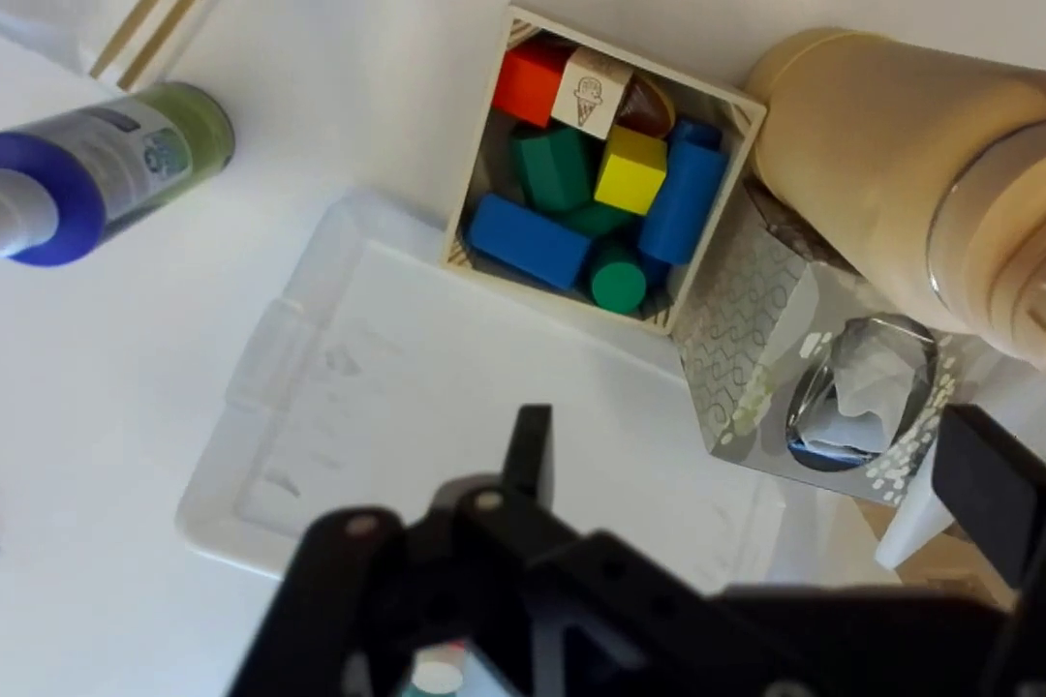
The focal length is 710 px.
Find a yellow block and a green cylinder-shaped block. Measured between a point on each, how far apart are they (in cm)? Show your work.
Yellow block: at (635, 153), depth ≈ 35.8 cm
Green cylinder-shaped block: at (618, 279), depth ≈ 38.0 cm
Difference in the image plane ≈ 6.2 cm
Depth difference = 38.0 − 35.8 = 2.2 cm
Total distance = √(difference in the image plane² + depth difference²) = √(6.2² + 2.2²) = 6.6 cm
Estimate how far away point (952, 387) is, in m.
0.34
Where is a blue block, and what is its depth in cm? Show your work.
Pixel: (514, 235)
Edge pixels: (474, 216), (581, 267)
Size in the image = √((581 − 474)² + (267 − 216)²) = 119 px
Real size ≈ 6.1 cm
Depth = focal length × real size / size in the image = 710 × 6.1 / 119 = 36.4 cm
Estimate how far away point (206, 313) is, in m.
0.43
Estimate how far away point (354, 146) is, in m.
0.39
